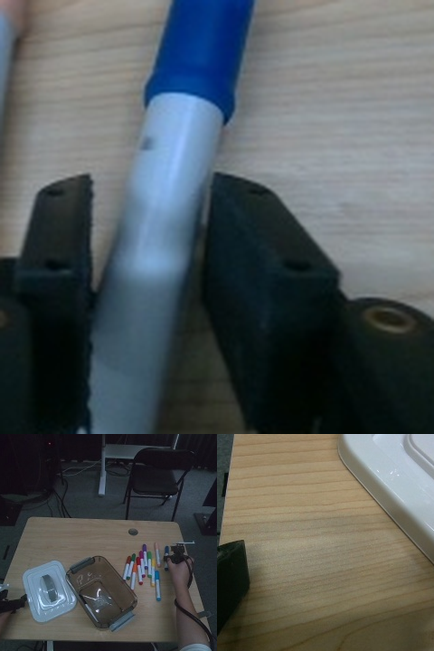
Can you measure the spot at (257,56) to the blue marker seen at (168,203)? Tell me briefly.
About 0.052 meters, straight-line.
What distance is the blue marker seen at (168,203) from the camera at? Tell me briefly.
Roughly 0.090 meters from the viewpoint.
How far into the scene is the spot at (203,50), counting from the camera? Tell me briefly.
Depth: 0.095 meters.
